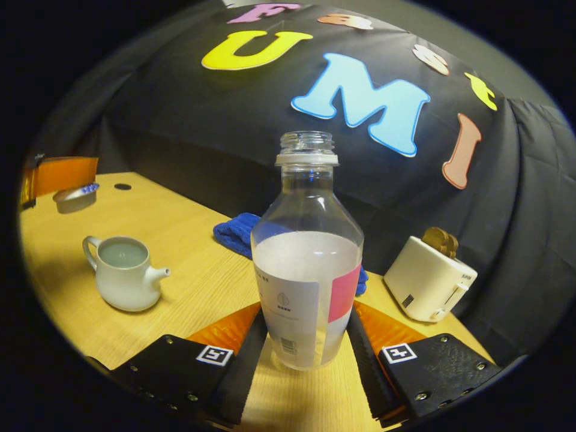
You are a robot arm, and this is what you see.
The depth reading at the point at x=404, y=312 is 0.295 metres.
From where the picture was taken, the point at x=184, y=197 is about 0.526 metres away.
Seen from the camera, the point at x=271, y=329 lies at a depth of 0.094 metres.
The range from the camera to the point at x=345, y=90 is 0.370 metres.
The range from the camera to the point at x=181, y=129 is 0.427 metres.
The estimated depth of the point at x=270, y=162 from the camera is 0.431 metres.
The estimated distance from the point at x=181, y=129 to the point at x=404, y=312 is 0.765 metres.
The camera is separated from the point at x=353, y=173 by 0.420 metres.
